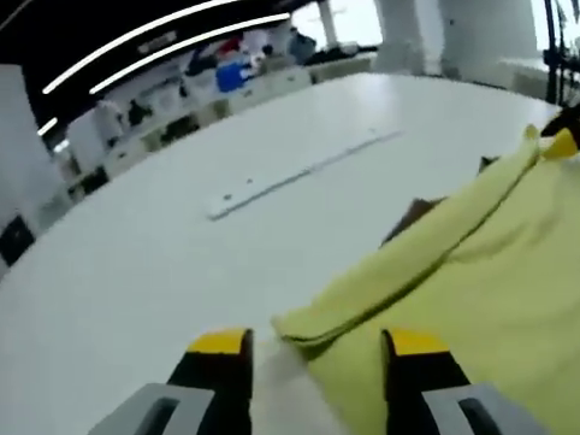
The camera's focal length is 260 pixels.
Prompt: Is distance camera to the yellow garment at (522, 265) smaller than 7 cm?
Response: no

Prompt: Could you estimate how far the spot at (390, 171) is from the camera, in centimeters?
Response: about 24.9 cm

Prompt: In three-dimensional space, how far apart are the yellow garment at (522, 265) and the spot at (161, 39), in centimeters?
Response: about 658.6 cm

